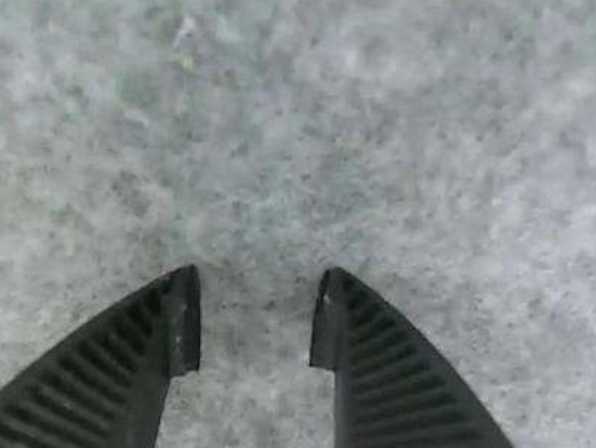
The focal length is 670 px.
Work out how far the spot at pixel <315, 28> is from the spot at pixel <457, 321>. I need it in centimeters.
5.6 centimeters
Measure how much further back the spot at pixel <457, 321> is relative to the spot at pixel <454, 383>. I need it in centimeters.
2.6 centimeters
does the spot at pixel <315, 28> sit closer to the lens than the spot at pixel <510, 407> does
yes
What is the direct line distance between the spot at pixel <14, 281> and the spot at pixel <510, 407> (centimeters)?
8.9 centimeters
